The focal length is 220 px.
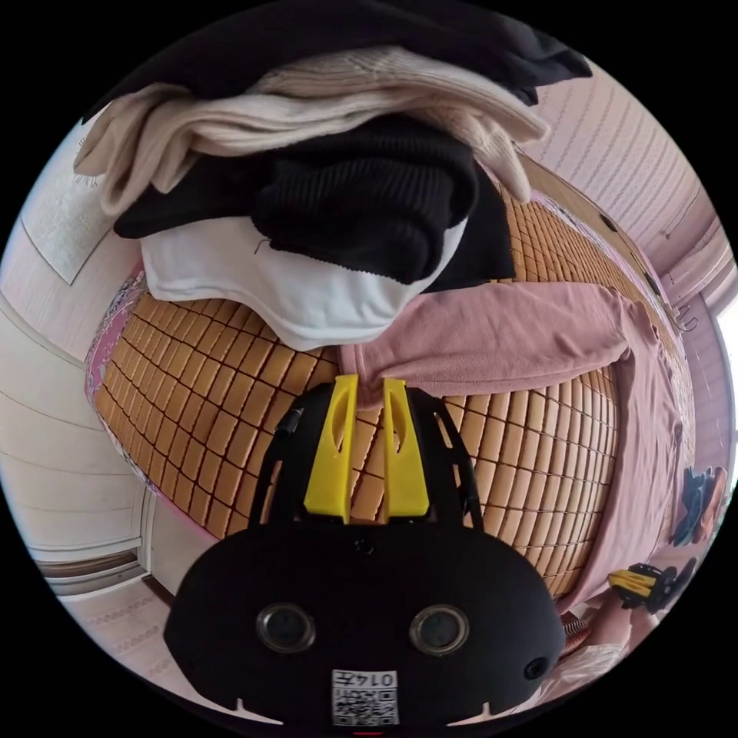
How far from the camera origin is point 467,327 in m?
0.206

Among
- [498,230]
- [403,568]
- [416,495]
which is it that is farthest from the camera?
[498,230]

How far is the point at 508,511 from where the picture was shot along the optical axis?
0.162 meters

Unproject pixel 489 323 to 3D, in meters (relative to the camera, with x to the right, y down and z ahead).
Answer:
(0.128, -0.058, 0.210)

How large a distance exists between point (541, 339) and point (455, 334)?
12.3 cm

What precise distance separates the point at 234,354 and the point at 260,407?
0.064 m

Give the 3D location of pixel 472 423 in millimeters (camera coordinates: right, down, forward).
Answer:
(96, 43, 188)

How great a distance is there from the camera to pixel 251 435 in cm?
17.3

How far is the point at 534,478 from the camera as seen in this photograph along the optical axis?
0.172 meters

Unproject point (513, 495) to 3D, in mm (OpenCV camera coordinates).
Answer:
(140, 116, 167)

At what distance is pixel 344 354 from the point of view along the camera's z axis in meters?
0.188

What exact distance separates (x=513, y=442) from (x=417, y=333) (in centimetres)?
14.6

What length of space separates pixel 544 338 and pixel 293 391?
29.1 centimetres

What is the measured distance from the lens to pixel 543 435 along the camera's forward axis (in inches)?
7.32

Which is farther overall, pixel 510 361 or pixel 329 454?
pixel 510 361

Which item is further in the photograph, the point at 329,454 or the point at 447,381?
the point at 447,381

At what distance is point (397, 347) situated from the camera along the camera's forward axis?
19.6cm

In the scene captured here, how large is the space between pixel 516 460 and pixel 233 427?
0.900ft

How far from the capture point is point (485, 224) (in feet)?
0.509

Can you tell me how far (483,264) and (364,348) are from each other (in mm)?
140

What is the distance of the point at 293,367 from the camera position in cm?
19.5

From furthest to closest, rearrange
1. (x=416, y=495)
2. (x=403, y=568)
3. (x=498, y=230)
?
(x=498, y=230)
(x=416, y=495)
(x=403, y=568)

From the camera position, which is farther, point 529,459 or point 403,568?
point 529,459
